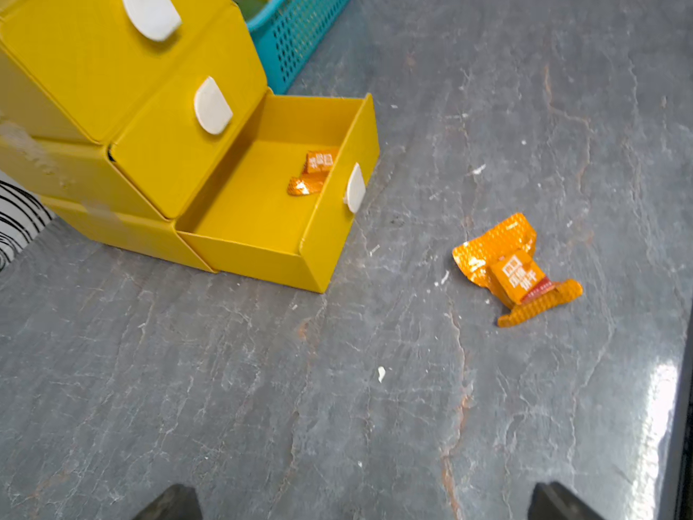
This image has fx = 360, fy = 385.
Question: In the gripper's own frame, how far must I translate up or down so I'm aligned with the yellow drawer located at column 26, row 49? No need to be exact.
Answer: For the arm to point straight at the yellow drawer located at column 26, row 49, its up/down shift in the gripper frame is 0.11 m up.

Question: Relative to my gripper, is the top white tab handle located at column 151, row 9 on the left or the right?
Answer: Left, no doubt.

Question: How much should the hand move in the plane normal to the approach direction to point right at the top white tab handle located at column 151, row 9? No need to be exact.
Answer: You'd move 0.15 m to the left and 0.14 m up.

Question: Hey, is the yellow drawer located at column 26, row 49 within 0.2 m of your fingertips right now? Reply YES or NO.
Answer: NO

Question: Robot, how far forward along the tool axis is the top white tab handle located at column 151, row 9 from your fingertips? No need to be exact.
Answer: Approximately 0.24 m.

